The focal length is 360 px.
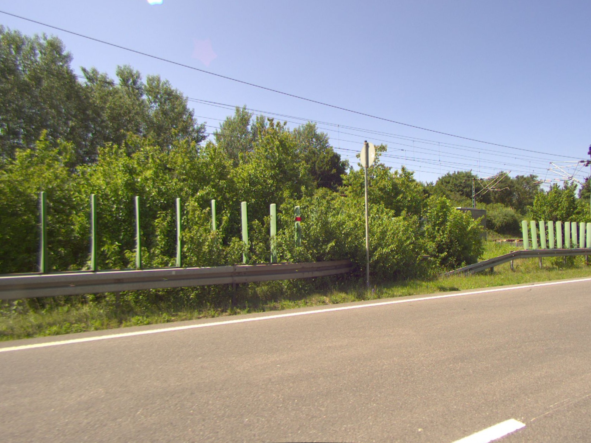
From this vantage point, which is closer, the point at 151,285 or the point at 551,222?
the point at 151,285

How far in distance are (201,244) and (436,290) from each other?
207 inches

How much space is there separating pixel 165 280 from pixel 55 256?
3.52 m

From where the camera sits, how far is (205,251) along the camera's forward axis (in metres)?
6.74

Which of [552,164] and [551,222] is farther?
[552,164]

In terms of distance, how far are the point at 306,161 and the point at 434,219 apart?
5.61 m

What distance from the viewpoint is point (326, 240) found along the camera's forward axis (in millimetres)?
7965

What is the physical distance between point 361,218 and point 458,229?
5907 millimetres

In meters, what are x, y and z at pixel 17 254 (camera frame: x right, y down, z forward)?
(-5.55, 0.63, 7.56)

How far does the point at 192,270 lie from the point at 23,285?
2361mm

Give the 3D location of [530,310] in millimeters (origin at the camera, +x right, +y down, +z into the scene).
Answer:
(4202, 1521, 6287)

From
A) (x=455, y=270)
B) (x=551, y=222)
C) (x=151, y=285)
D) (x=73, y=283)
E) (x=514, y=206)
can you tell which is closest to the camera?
(x=73, y=283)

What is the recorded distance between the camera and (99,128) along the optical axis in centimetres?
3769

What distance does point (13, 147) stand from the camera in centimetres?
844

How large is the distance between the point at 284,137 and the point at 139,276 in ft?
22.0

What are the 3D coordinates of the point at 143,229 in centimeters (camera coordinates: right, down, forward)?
(-343, 16, 839)

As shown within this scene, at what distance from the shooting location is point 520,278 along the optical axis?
33.9ft

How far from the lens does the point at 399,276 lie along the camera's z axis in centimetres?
1033

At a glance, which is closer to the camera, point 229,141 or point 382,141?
point 382,141

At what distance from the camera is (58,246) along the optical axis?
8.42 m

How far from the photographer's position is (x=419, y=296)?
7.42 metres

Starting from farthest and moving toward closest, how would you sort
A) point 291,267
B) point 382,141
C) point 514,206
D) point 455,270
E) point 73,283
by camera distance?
point 514,206 > point 382,141 > point 455,270 > point 291,267 > point 73,283

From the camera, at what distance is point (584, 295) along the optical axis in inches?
303
